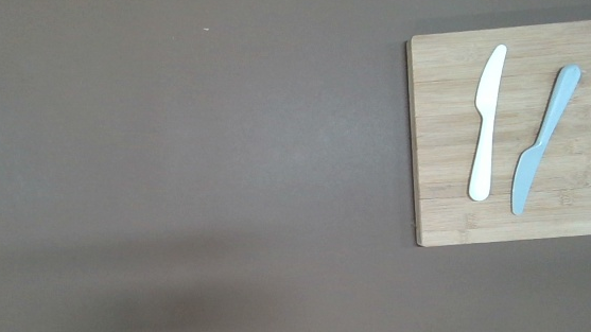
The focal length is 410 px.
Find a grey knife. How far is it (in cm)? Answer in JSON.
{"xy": [541, 139], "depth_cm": 45.6}
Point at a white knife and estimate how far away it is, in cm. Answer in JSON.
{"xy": [486, 124], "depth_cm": 45.6}
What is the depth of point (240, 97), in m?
0.473
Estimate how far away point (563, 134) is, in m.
0.456
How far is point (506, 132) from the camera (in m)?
0.457
